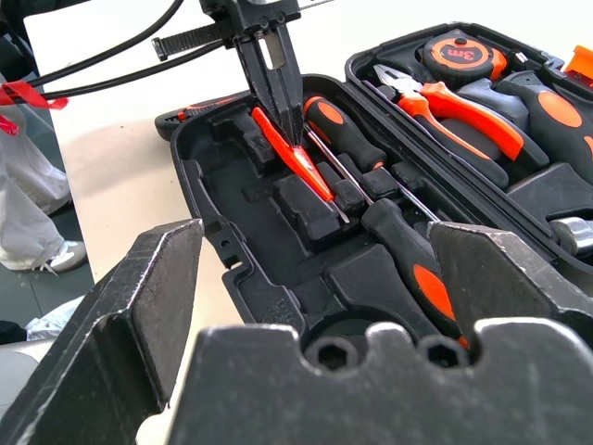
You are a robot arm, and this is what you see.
> How far off is the surface at [338, 215] from whoever took this picture?
20.5 centimetres
> Looking at this photo, is the surface at [136, 273] farther from the camera than the surface at [35, 44]?
No
> From this vantage point, how far off is the surface at [197, 197]?
22.0 centimetres
> Camera distance of the surface at [37, 100]?
25.8 centimetres
> Tell me the distance between the surface at [37, 100] and the surface at [338, 215].
22.8 centimetres
> What is the distance between the camera and the surface at [119, 146]?
29.4 centimetres
